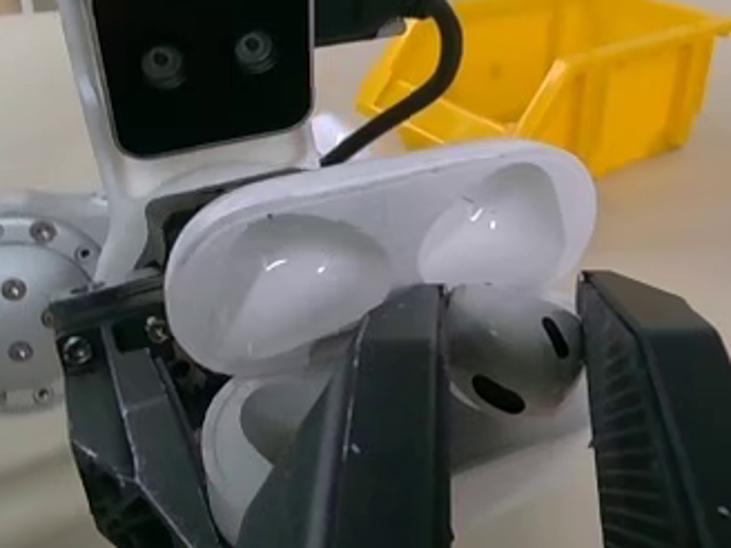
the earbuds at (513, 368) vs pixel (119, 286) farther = pixel (119, 286)
